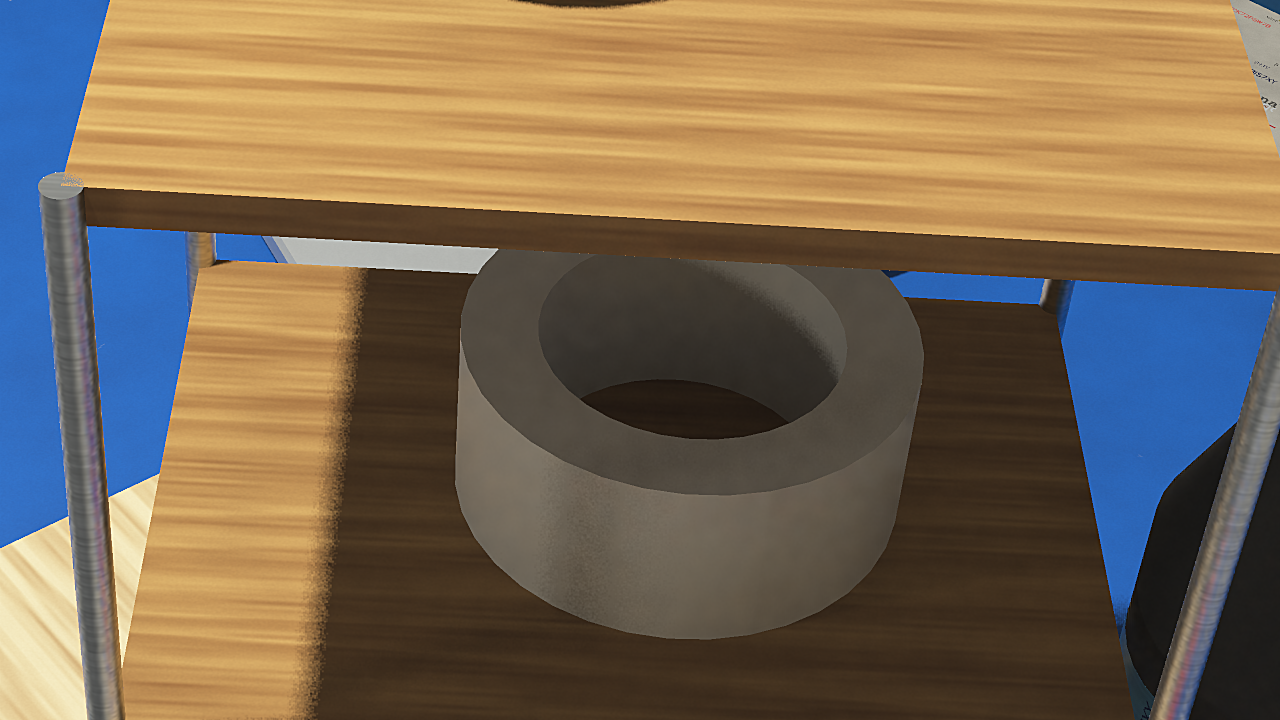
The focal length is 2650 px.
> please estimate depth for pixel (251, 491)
26.1 inches
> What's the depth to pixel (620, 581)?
24.7 inches
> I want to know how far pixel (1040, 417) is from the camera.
27.9 inches
